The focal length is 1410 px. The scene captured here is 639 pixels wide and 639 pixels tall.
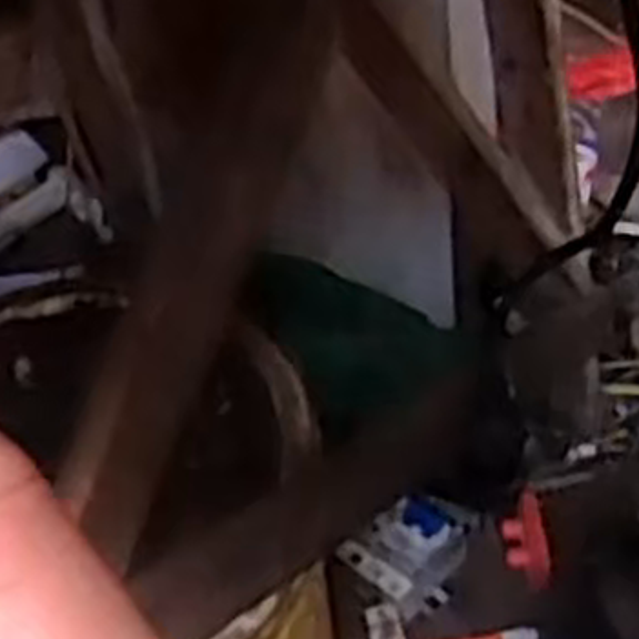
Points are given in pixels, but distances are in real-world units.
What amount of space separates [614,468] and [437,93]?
0.378 m

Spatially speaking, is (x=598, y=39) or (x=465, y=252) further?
(x=598, y=39)

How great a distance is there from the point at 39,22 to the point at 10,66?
45mm

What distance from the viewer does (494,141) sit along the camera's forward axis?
0.870 metres

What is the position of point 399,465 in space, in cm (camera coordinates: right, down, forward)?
(4.2, 7.5, 73.0)

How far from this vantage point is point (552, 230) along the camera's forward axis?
2.939ft

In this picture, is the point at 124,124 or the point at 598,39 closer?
the point at 124,124

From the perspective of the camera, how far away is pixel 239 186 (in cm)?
54.8

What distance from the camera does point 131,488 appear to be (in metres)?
0.543

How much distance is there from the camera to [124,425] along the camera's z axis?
537 millimetres

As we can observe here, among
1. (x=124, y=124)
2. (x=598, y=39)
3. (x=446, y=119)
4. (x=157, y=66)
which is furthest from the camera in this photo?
(x=598, y=39)

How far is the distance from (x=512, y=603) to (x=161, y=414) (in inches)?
21.31

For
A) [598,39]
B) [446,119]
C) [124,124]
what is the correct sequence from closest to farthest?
[446,119], [124,124], [598,39]

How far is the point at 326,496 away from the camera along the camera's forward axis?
689 millimetres

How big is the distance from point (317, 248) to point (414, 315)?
9.6 centimetres

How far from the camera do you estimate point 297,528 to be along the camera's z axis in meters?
0.661

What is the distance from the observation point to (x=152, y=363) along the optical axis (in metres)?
0.540

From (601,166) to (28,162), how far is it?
0.502 metres

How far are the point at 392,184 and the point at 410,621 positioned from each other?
31.7 cm

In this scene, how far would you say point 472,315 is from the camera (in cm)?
106.3

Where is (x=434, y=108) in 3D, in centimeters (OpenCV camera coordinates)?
(6.9, -12.6, 84.0)

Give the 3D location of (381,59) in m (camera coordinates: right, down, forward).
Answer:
(0.036, -0.149, 0.808)

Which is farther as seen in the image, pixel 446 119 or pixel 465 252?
pixel 465 252
